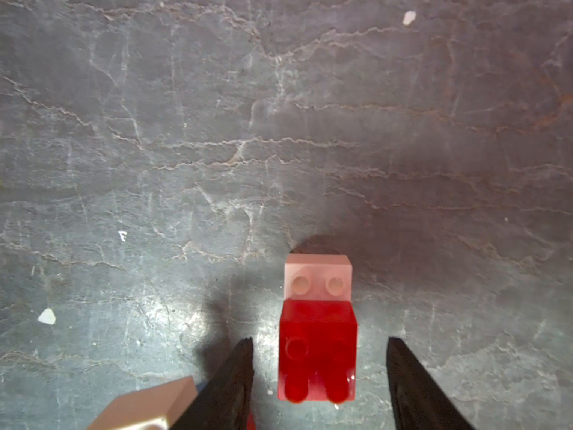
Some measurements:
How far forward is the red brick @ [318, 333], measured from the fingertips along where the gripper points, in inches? 0.3 inches
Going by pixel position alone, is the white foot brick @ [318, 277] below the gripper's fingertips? no
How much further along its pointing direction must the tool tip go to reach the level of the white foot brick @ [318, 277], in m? 0.030 metres
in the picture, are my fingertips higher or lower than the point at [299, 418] higher
